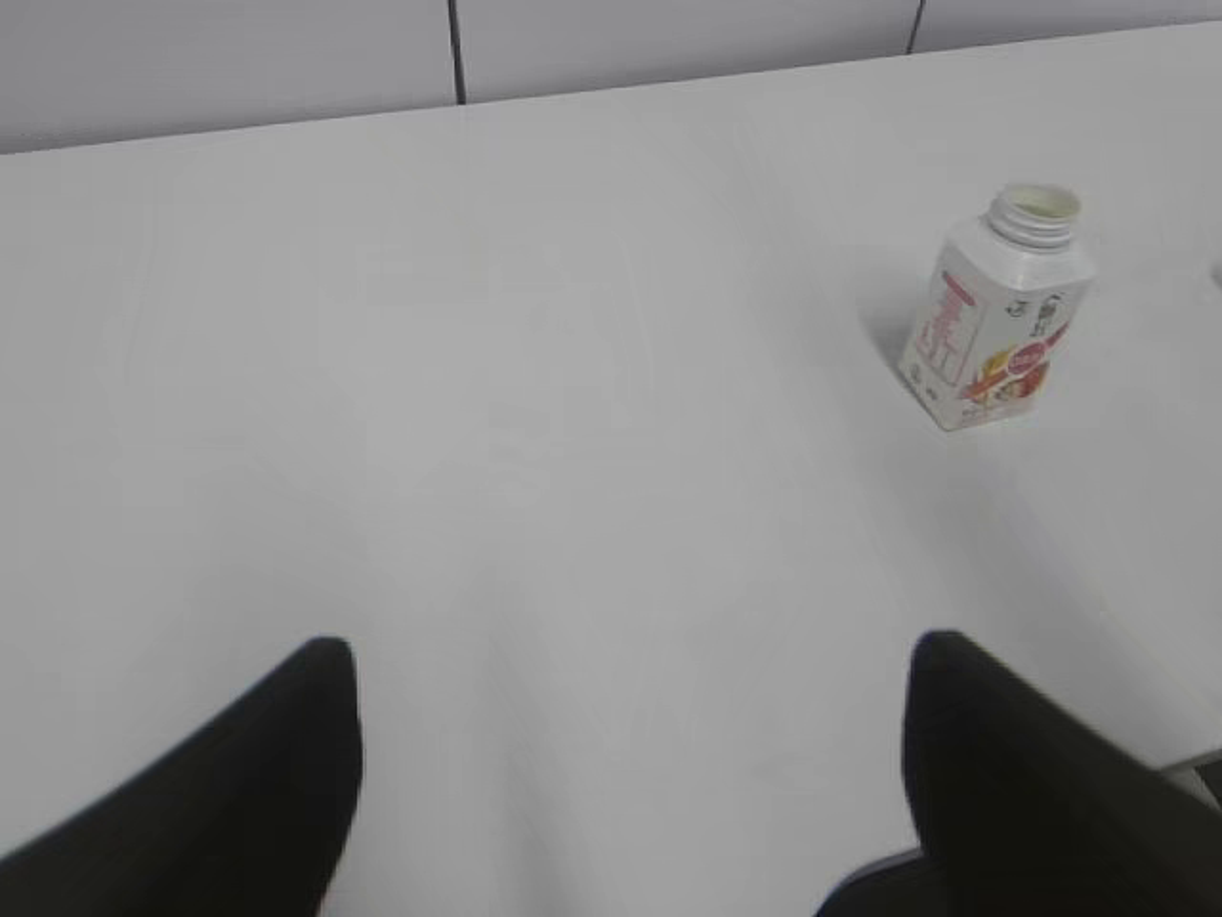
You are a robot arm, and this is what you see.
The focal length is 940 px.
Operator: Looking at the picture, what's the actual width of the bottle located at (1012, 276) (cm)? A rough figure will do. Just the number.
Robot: 6
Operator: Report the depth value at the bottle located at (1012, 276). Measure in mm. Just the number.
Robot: 396
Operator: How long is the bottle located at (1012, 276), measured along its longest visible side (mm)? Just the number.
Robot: 120
